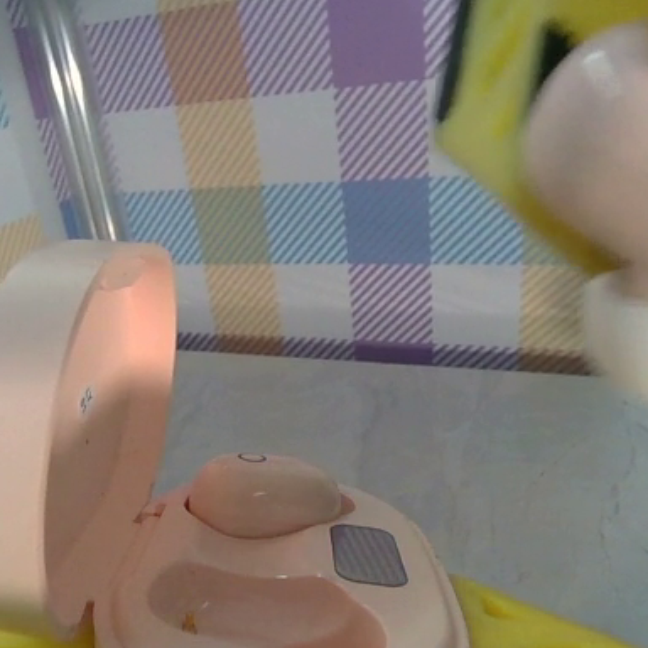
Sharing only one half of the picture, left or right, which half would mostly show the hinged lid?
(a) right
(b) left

b

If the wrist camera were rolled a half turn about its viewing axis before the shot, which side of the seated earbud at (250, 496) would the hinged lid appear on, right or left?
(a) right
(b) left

a

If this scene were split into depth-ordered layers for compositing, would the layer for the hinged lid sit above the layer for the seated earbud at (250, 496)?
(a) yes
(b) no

a

